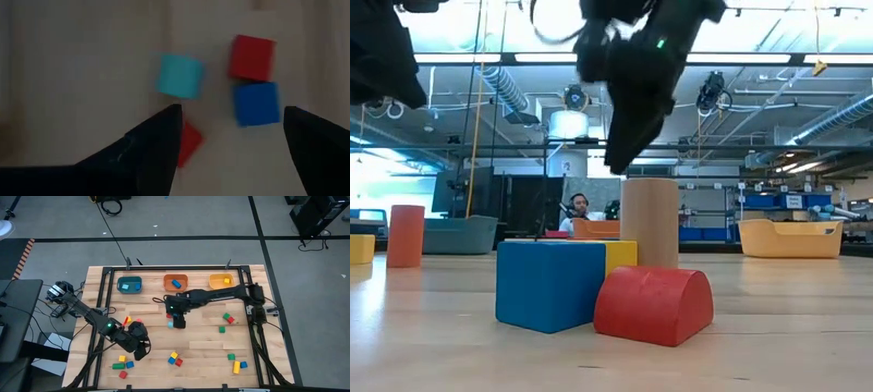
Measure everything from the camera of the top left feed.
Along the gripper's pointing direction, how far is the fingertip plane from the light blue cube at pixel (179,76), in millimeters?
The light blue cube at pixel (179,76) is 82 mm ahead.

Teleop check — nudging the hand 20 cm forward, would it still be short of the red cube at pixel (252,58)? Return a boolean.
false

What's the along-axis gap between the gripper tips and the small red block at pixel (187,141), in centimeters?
Approx. 6.3 cm.

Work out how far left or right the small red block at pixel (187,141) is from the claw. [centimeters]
My estimate is 2.9 cm to the left.

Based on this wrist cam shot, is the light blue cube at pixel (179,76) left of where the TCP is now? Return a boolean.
true

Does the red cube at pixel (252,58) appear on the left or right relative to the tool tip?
Right for the red cube at pixel (252,58).

